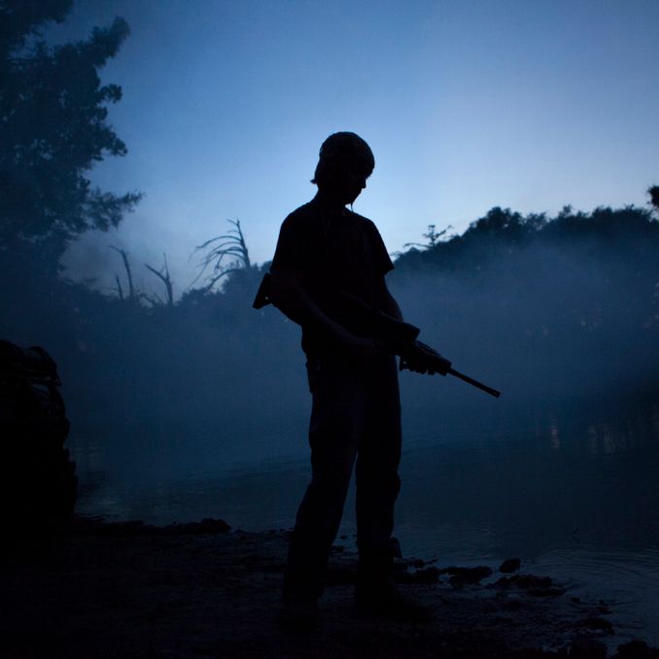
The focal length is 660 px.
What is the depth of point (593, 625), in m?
2.547
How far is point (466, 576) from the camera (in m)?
3.389
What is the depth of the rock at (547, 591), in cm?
301.8
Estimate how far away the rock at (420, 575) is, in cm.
336.7
